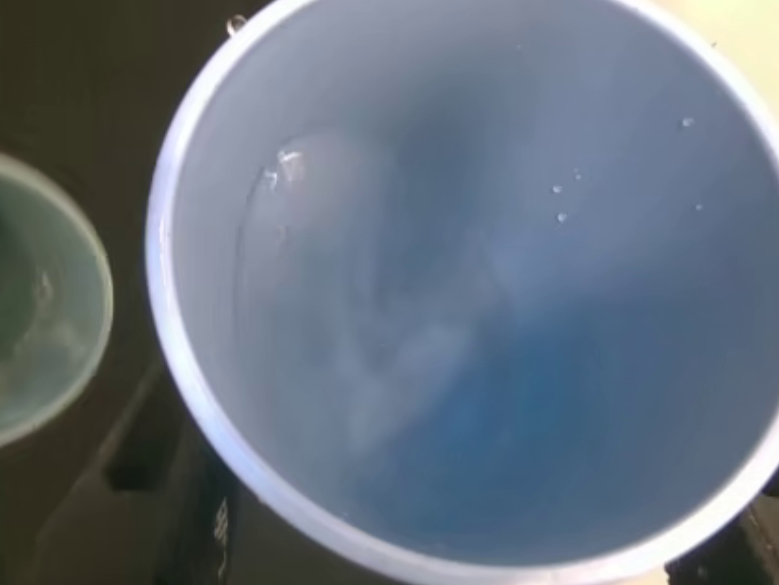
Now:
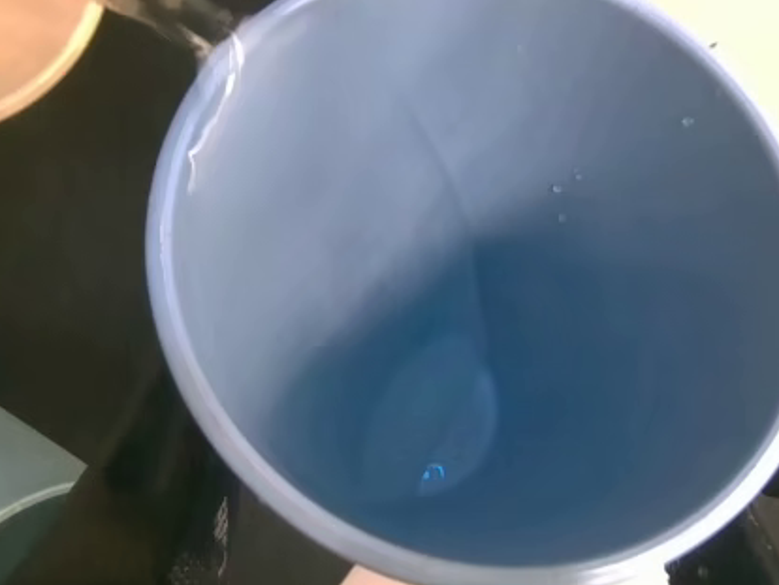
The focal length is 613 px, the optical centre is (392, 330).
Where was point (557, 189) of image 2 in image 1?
moved
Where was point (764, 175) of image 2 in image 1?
on the gripper
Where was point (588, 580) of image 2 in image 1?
on the gripper
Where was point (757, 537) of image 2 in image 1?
on the gripper
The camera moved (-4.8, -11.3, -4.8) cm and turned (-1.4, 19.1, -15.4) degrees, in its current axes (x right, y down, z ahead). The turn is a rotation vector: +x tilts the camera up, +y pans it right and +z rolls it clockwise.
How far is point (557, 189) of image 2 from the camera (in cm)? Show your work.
In image 1: it moved, so can't triangulate
Estimated depth: about 11.3 cm
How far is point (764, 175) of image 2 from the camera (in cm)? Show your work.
In image 1: it moves with the camera, so can't triangulate
Estimated depth: about 8.3 cm
